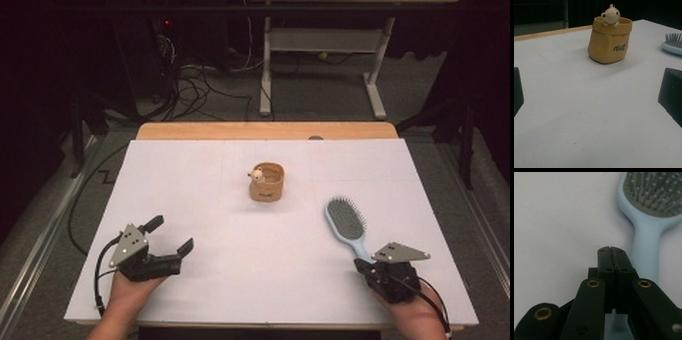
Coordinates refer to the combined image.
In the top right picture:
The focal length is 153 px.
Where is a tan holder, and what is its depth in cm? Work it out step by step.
Location: (608, 41)
Edge pixels: (604, 64), (612, 24)
Size in the image = sqrt((612 - 604)**2 + (64 - 24)**2) = 41 px
True size ~ 7.4 cm
Depth = focal length * true size / size in the image = 153 * 7.4 / 41 = 27.6 cm
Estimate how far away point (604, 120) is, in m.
0.187
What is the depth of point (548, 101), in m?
0.208
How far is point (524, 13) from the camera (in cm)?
156.3
